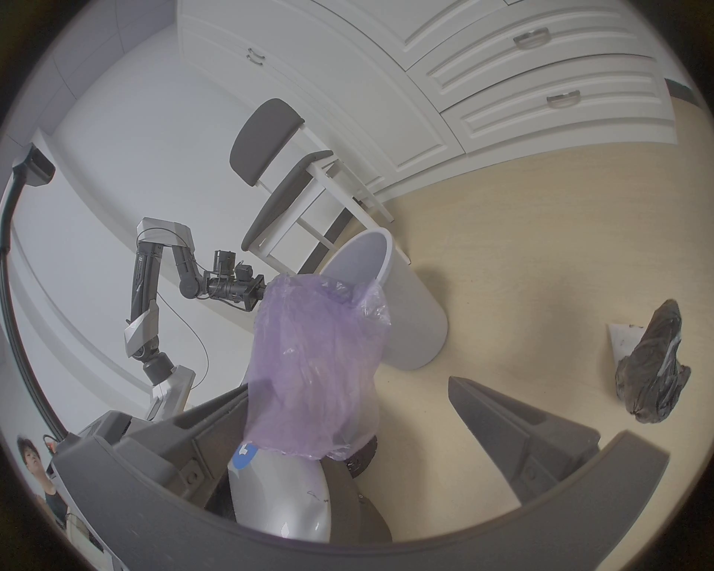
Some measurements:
**Question:** When you look at this photo, can you tell me which of the two, the point at column 414, row 395 or the point at column 378, row 214, is positioned farther away from the camera that took it?
**Answer:** the point at column 378, row 214

**Question:** Depth reading at the point at column 422, row 426 in cm?
**Answer:** 29.8 cm

**Question:** Camera-to-point at column 376, row 218 range in cm?
**Answer:** 107.1 cm

**Question:** For this image, determine the depth of the point at column 237, row 169. (in cm)
**Answer:** 70.5 cm

**Question:** What's the camera's distance to the point at column 431, row 354 in cm?
**Answer:** 35.8 cm

**Question:** Please report the distance between the lens and the point at column 518, row 324. (in cm)
**Answer:** 27.7 cm

